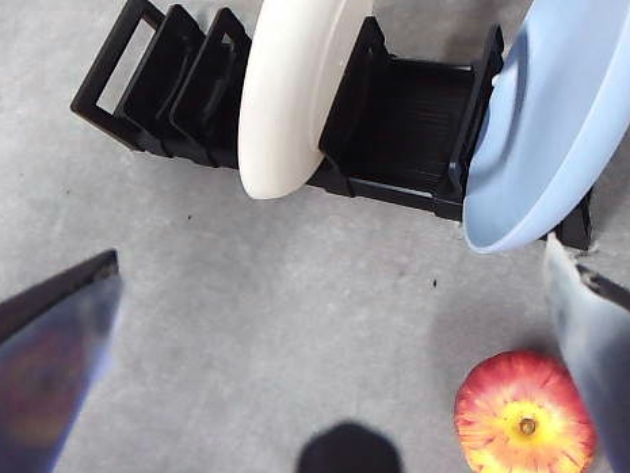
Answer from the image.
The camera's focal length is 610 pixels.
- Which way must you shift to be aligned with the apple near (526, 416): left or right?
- Right
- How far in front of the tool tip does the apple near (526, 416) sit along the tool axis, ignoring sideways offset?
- 118mm
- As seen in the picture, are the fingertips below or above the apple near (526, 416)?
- Above
